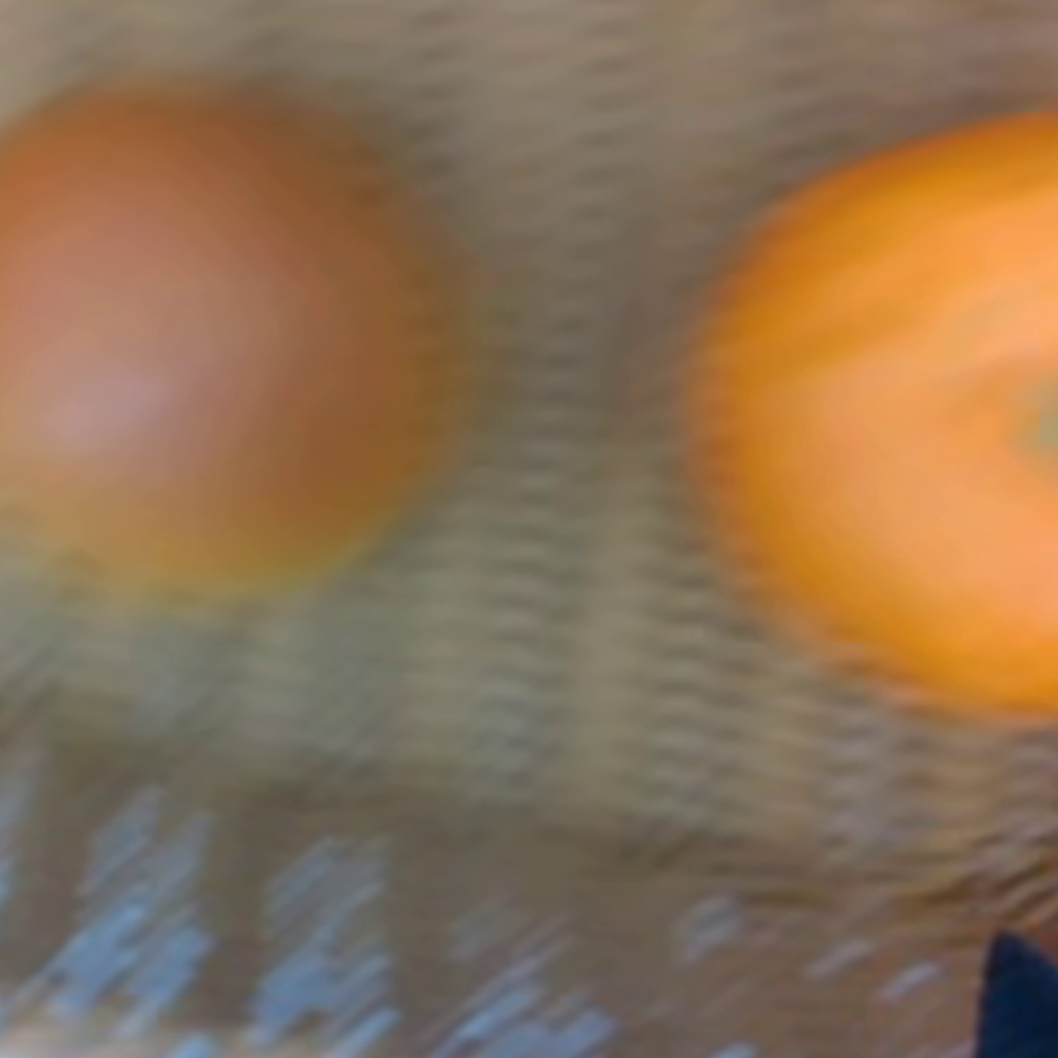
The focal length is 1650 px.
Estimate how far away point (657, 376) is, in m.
0.245
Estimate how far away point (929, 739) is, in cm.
24.9
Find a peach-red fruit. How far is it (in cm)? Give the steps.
Pixel: (172, 337)
Edge pixels: (62, 545), (303, 130)
Apparent size = √((303 - 62)² + (545 - 130)²) = 480 px
Physical size ≈ 6.2 cm
Depth = focal length · physical size / apparent size = 1650 · 6.2 / 480 = 21.3 cm
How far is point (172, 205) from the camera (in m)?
0.202
